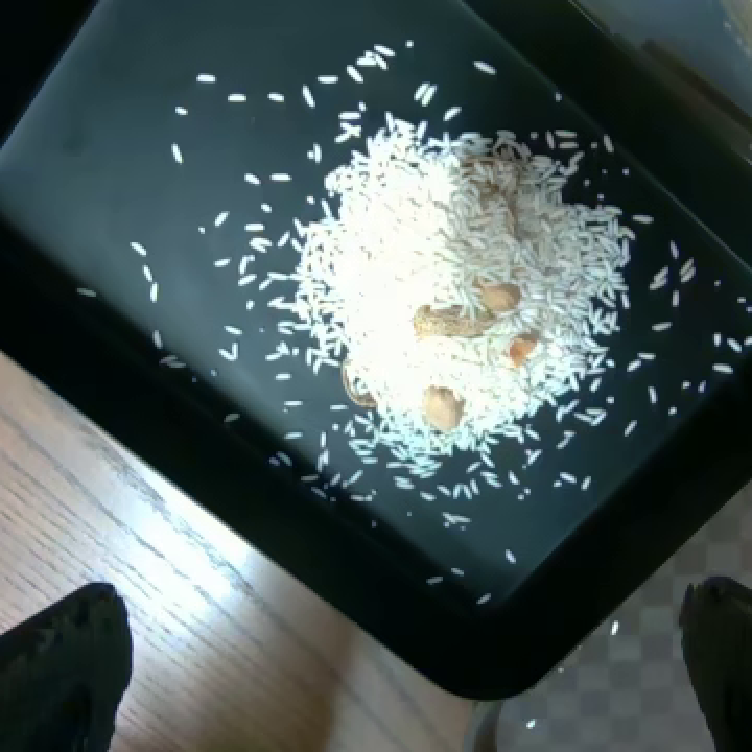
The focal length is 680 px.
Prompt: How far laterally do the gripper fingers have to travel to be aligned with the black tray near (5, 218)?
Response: 14.1 centimetres to the left

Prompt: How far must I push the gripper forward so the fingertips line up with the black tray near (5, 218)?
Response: 17.0 centimetres

